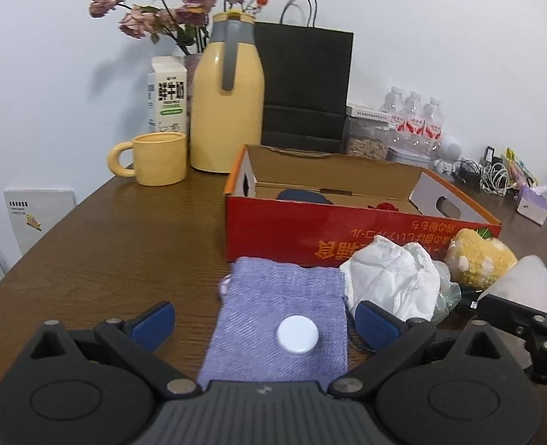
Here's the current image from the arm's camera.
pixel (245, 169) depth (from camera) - 388mm
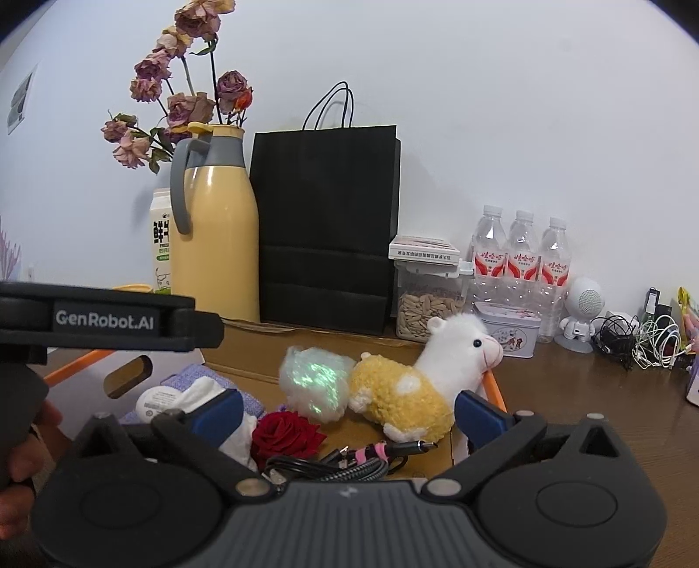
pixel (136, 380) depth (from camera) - 262mm
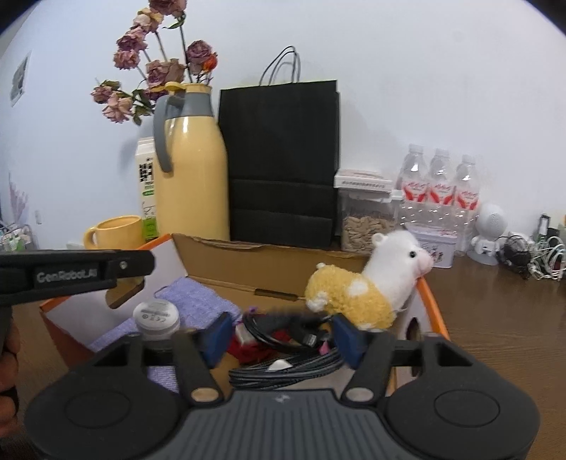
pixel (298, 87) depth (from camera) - 420mm
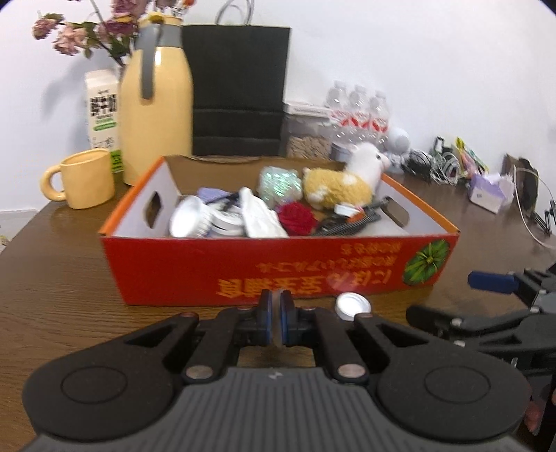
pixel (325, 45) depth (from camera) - 550mm
